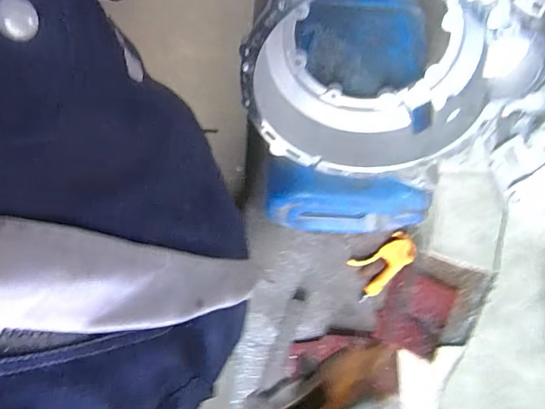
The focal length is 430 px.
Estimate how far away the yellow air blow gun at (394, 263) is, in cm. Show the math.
Edges: (349, 266), (406, 232)
True size ≈ 13.5 cm
Apparent size = √((406 - 349)² + (266 - 232)²) = 66 px
Distance from the camera = focal length · true size / apparent size = 430 · 13.5 / 66 = 88.0 cm
